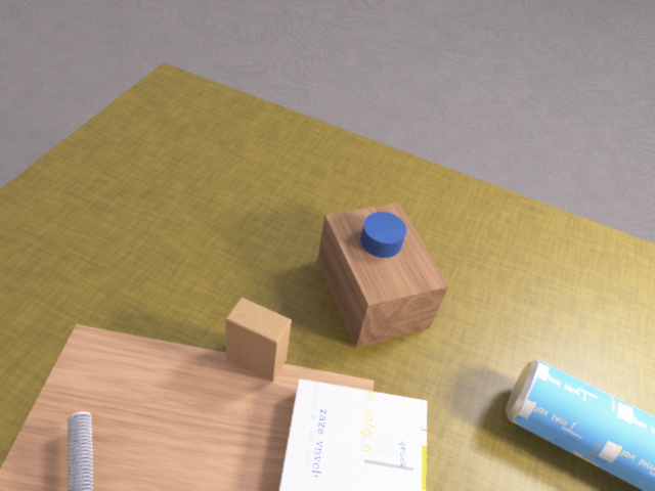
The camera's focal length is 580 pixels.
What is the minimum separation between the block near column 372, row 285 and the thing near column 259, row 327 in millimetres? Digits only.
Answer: 61
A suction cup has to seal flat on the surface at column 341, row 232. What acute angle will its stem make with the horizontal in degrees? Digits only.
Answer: 89
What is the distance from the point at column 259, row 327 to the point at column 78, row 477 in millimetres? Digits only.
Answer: 153
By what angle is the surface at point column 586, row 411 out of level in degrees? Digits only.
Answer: 21
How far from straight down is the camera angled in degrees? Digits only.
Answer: 42
